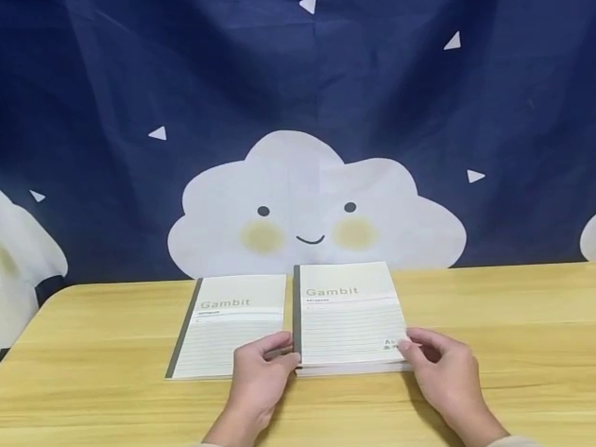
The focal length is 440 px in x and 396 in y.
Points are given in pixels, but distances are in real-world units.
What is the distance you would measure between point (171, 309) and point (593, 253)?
65.0 centimetres

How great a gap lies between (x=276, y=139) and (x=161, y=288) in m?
0.326

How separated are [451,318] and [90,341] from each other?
1.612 ft

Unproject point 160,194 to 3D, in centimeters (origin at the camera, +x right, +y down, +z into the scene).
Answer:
(-20.0, -4.7, 65.1)

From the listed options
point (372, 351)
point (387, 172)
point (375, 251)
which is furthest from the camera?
point (375, 251)

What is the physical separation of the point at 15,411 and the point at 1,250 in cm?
26.5

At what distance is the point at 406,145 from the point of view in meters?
0.601

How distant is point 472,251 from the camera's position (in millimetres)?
684

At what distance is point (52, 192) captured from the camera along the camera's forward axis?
65.2 cm

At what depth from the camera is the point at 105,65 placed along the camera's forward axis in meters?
0.543

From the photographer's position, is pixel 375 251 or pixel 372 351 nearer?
pixel 372 351

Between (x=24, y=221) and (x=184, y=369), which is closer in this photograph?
(x=184, y=369)

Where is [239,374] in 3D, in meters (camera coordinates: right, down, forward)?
(-0.061, 0.178, 0.465)

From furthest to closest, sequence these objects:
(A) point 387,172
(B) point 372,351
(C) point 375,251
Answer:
(C) point 375,251 → (A) point 387,172 → (B) point 372,351

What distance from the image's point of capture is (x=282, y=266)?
70.4cm

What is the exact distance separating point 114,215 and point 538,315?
619 mm

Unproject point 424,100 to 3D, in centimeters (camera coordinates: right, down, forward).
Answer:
(16.0, -17.3, 56.3)

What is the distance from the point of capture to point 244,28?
1.669ft

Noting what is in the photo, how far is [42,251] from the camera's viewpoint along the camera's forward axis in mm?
741

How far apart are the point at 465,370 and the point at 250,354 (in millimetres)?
230

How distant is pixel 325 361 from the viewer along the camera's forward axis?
1.765ft

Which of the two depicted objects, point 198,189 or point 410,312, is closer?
point 410,312

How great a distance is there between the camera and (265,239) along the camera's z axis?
2.241ft
